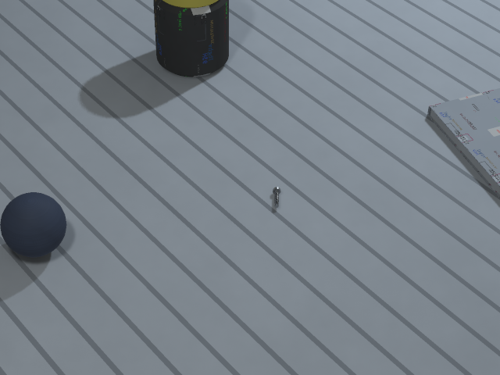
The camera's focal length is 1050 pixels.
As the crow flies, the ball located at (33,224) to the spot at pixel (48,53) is three hundred twenty-nine millimetres.
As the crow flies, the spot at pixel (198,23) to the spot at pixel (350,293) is three hundred forty-five millimetres.
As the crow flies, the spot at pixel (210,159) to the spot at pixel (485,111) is two hundred eighty-eight millimetres.
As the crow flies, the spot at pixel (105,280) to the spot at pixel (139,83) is two hundred eighty-nine millimetres.
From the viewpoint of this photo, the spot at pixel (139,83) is one thousand one hundred twenty-one millimetres away.
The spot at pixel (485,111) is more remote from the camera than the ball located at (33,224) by one hundred eighty-four millimetres.
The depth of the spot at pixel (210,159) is one thousand twenty-nine millimetres.
